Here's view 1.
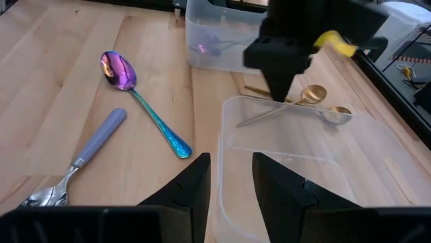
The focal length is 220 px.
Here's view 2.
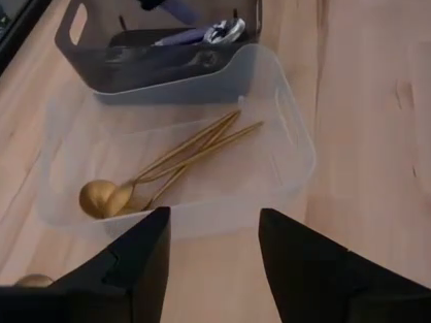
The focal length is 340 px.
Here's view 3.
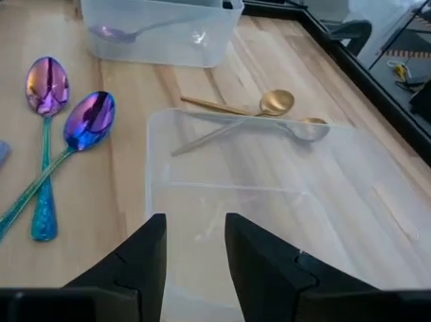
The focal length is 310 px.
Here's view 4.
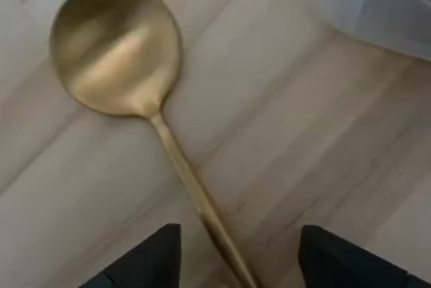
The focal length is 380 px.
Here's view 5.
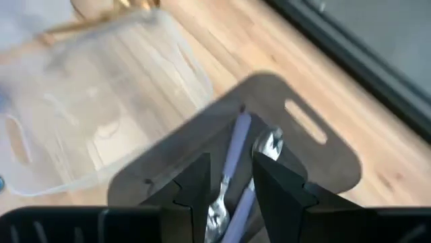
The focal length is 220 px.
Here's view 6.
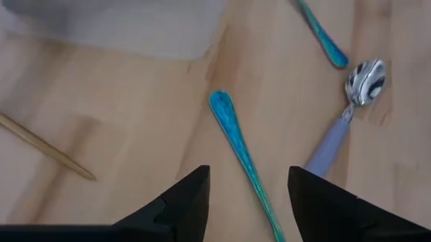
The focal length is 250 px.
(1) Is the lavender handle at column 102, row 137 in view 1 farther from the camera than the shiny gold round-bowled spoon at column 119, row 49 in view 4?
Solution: Yes.
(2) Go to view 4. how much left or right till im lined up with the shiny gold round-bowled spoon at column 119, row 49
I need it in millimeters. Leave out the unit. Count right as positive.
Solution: -38
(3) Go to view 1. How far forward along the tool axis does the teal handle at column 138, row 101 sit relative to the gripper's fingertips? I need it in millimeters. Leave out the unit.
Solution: 204
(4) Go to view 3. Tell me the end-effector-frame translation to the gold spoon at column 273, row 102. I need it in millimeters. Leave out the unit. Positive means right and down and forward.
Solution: (114, -4, 285)
